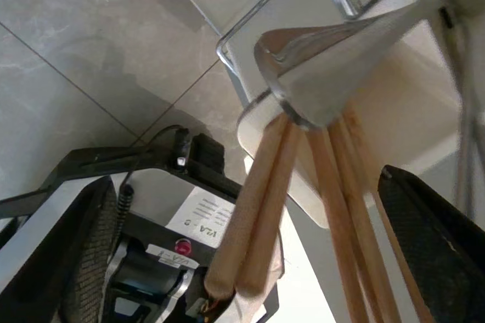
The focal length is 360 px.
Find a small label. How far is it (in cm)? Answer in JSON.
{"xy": [170, 258], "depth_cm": 65.2}
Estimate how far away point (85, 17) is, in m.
0.639
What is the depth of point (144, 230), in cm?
60.4
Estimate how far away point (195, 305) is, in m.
0.803
